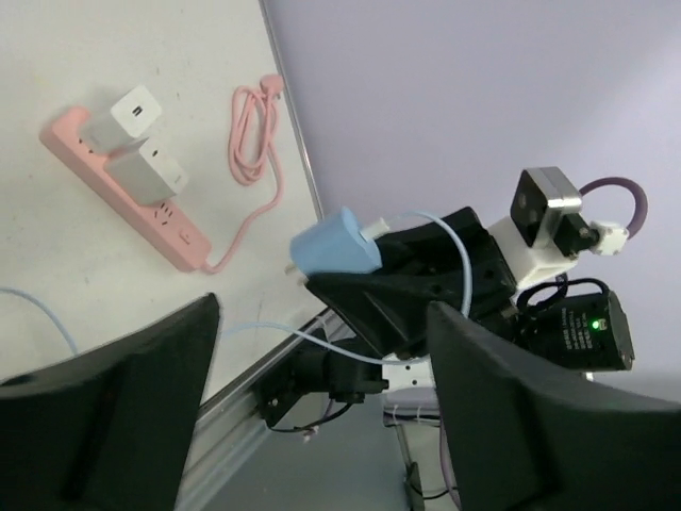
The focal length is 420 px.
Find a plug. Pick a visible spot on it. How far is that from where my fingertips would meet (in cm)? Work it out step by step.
Where the fingertips would meet: pixel (322, 307), depth ≈ 14.9 cm
Plug: pixel (123, 122), depth ≈ 36.4 cm
Forward = object depth - fingertip depth = 36.4 - 14.9 = 21.5 cm
Right of the fingertips ≈ -18.4 cm
Down from the fingertips ≈ -13.7 cm
Distance = √(forward² + right² + down²) = √(21.5² + (-18.4)² + (-13.7)²) = 31.4 cm
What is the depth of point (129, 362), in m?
0.087
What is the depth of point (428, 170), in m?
0.773
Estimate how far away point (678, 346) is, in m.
0.680
